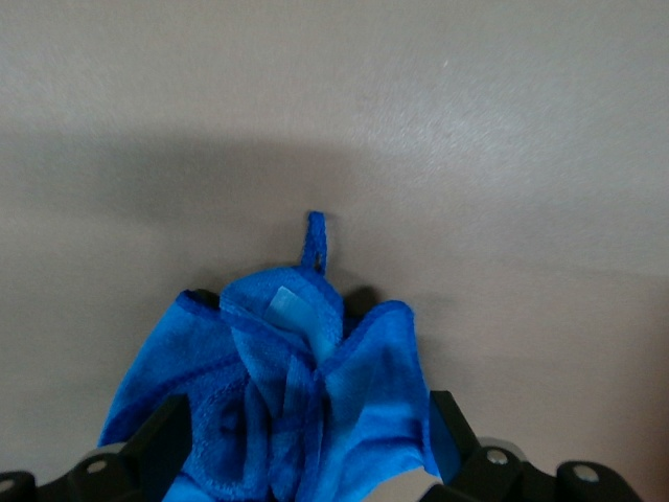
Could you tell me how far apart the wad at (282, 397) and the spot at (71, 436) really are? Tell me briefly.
105 millimeters
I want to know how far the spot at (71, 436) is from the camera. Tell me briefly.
Roughly 176 millimeters from the viewpoint.
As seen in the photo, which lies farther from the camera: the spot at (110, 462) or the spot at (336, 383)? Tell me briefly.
the spot at (336, 383)
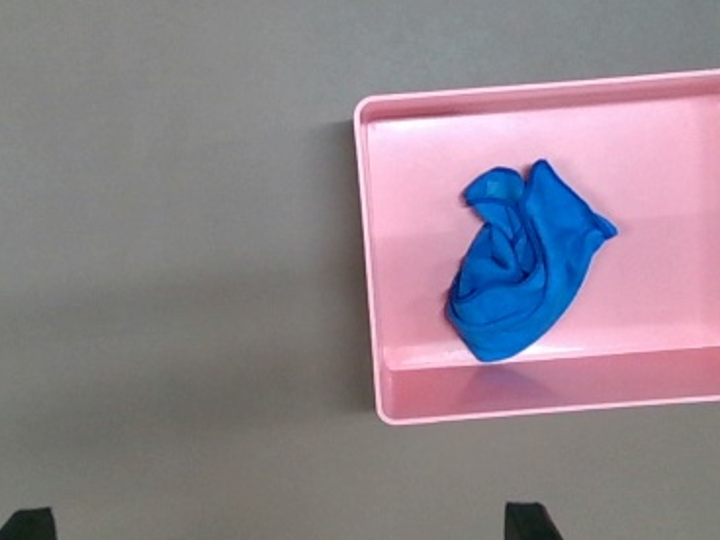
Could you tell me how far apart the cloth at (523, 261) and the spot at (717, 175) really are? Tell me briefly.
179 millimeters
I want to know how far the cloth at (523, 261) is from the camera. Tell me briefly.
Roughly 624 millimeters from the viewpoint.
